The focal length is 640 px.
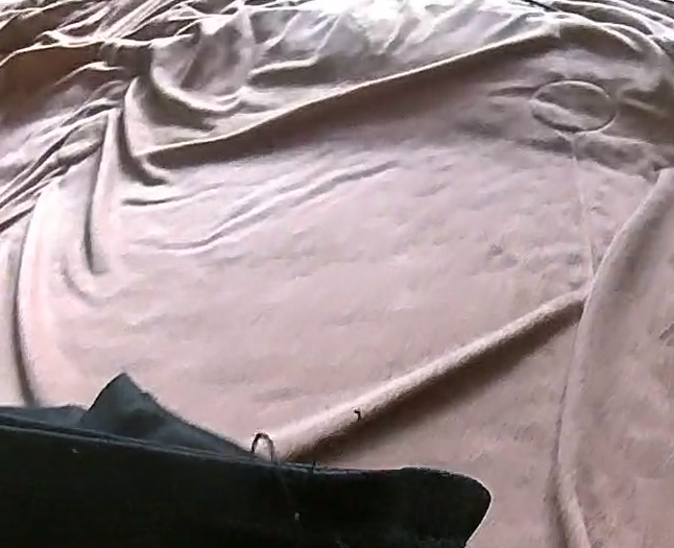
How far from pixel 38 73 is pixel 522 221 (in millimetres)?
503

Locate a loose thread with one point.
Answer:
[264, 447]

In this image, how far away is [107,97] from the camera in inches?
19.80

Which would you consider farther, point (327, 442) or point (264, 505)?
point (327, 442)

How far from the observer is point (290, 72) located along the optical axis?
1.461 feet

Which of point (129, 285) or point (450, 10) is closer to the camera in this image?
point (129, 285)

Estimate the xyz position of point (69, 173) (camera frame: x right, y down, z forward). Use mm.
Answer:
(-192, -79, 433)

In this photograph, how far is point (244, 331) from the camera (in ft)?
0.88

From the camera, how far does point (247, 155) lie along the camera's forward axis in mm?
387

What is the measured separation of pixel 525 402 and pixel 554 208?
0.392 ft

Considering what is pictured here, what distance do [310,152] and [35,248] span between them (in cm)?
17.3

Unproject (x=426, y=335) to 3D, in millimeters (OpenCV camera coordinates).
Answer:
(34, 23, 244)

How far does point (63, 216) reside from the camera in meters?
0.39

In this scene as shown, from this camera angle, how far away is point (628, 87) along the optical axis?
0.35 meters

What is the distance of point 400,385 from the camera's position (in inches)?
8.84

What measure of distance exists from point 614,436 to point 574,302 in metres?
0.07

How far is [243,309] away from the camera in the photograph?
277 millimetres

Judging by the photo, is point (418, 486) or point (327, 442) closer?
point (418, 486)
